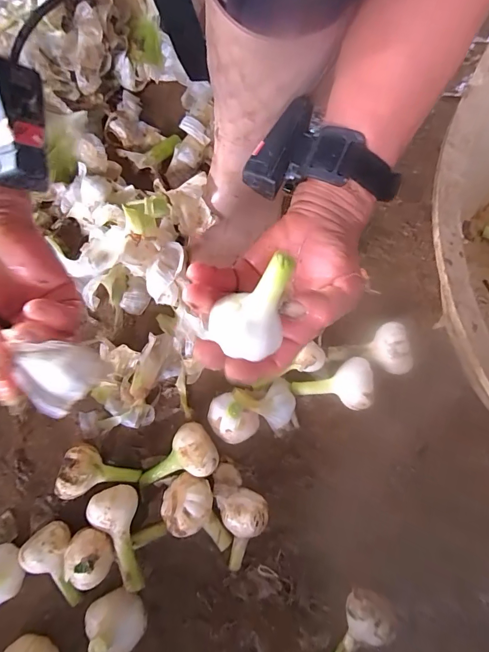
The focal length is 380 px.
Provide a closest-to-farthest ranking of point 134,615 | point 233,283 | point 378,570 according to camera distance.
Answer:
1. point 233,283
2. point 134,615
3. point 378,570

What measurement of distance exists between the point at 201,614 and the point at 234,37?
440 millimetres

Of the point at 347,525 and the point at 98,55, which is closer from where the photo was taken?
the point at 347,525

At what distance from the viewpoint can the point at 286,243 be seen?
10.46 inches

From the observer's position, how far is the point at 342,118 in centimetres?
25.5

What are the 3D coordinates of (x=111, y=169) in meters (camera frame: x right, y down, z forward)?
(-0.155, -0.183, 0.444)

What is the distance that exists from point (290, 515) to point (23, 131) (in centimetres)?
36.0

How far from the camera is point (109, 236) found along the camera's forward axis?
370 mm

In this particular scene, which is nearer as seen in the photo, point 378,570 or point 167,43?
point 378,570

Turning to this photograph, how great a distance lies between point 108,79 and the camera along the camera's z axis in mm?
490

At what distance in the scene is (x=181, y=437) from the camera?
0.341m

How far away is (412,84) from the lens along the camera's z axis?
235 mm

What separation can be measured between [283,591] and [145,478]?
0.156m

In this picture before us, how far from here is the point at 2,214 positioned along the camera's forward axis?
0.243m

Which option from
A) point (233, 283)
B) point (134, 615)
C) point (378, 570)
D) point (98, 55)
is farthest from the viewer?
point (98, 55)

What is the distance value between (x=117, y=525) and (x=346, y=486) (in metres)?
0.211

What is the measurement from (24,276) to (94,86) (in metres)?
0.337

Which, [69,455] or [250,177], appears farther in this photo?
[69,455]

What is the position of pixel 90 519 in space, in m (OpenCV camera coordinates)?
(-0.128, 0.161, 0.318)

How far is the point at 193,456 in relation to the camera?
0.332 m

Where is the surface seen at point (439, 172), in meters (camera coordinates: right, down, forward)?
(0.144, -0.113, 0.279)

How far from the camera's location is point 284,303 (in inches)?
8.85

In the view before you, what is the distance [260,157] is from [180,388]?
22.2cm
